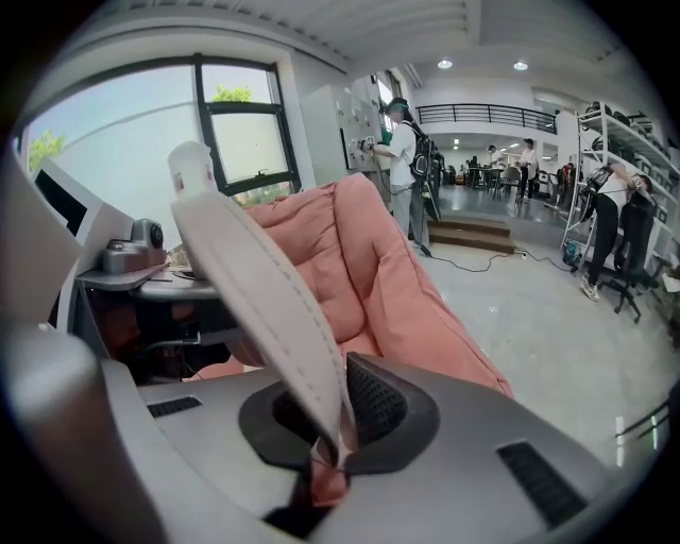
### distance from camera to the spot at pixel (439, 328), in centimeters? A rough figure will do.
Approximately 27 cm.

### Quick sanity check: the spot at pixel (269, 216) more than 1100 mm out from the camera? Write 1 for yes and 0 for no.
0

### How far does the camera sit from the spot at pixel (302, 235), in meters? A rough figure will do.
Estimated at 0.49 m.

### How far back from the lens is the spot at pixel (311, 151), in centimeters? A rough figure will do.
The depth is 147 cm.

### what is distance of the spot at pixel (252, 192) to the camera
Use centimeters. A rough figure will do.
Its depth is about 148 cm.

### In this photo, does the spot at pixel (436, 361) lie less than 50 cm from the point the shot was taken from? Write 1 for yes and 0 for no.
1

